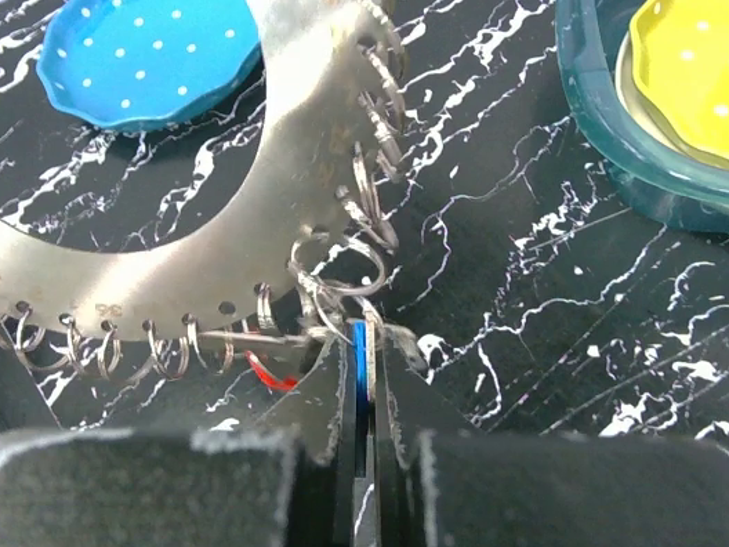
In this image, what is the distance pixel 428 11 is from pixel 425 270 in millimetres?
224

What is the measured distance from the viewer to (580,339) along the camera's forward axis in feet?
0.98

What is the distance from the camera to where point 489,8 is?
413 millimetres

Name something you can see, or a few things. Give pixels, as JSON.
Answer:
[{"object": "blue-headed key", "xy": [361, 340]}]

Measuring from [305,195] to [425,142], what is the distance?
25.8cm

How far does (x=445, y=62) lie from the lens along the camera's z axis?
1.304 feet

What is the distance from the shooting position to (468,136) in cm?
36.7

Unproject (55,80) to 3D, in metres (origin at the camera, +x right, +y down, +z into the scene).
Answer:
(-0.248, -0.155, 0.431)

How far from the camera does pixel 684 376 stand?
28.2 centimetres

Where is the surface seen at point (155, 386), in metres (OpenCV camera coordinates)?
(-0.127, 0.068, 0.328)

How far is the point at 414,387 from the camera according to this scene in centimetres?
9.8

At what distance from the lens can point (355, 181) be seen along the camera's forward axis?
127 millimetres

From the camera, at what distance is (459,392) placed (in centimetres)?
29.8

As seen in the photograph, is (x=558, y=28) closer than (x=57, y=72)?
Yes

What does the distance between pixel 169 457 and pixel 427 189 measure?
1.091ft

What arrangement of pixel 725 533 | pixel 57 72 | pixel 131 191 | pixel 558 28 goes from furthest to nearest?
pixel 57 72 > pixel 131 191 > pixel 558 28 > pixel 725 533

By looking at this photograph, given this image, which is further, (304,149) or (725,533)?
(304,149)

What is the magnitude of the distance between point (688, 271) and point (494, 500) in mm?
322
